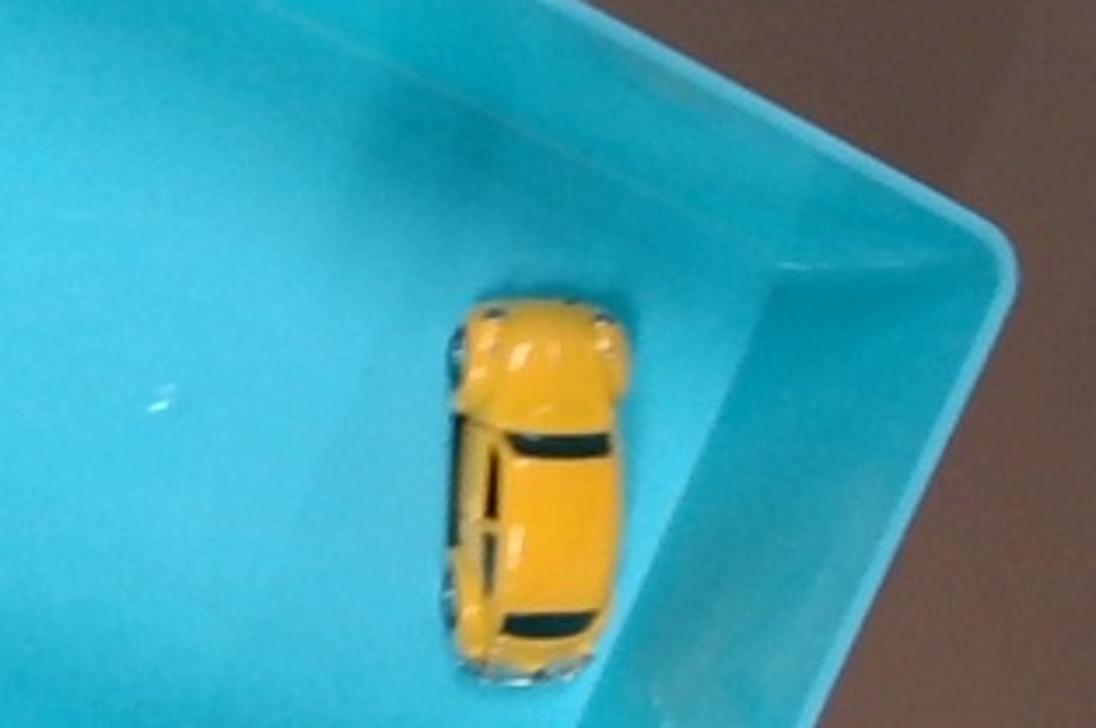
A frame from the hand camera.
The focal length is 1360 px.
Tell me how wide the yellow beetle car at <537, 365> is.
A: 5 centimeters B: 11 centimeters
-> A
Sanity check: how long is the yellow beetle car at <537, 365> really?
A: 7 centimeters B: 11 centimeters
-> B
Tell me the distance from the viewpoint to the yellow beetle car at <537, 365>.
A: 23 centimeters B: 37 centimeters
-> B
